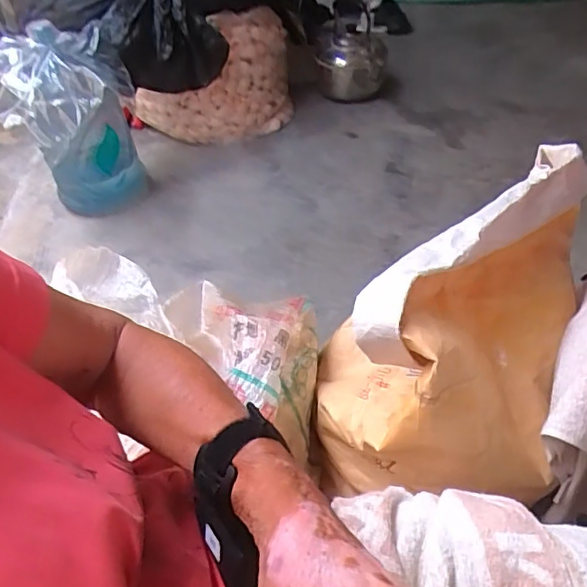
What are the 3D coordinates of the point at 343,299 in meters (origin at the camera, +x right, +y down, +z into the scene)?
(0.113, 0.013, 1.214)

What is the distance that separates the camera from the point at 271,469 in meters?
0.285

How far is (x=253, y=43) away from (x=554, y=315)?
1289 mm

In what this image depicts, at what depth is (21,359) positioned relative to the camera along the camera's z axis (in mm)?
298

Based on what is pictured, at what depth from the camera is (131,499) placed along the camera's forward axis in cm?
30.4

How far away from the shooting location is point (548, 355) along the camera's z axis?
656mm

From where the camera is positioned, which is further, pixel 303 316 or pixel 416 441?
pixel 303 316

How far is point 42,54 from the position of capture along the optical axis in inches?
51.31

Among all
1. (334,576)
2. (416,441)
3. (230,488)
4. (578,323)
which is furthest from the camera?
(578,323)

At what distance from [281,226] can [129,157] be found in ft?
1.677

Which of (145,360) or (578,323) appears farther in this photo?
(578,323)

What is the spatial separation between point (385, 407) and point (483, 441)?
0.116 metres

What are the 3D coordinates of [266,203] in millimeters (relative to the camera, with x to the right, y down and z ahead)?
(-74, -251, 1541)

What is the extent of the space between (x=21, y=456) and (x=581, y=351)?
20.71 inches

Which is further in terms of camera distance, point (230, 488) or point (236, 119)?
point (236, 119)

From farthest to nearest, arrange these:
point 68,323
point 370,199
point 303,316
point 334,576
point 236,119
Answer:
point 236,119 > point 370,199 > point 303,316 > point 68,323 > point 334,576

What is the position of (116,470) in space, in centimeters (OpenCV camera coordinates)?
(-10.1, 10.1, 31.1)

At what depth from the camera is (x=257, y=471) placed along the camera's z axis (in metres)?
0.284

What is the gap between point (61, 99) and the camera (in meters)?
1.304

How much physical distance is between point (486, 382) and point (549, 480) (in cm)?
14.9

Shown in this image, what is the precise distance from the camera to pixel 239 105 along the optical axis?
1.700 metres

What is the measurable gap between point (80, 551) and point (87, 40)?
139.2cm

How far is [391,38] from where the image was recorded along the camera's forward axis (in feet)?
7.295
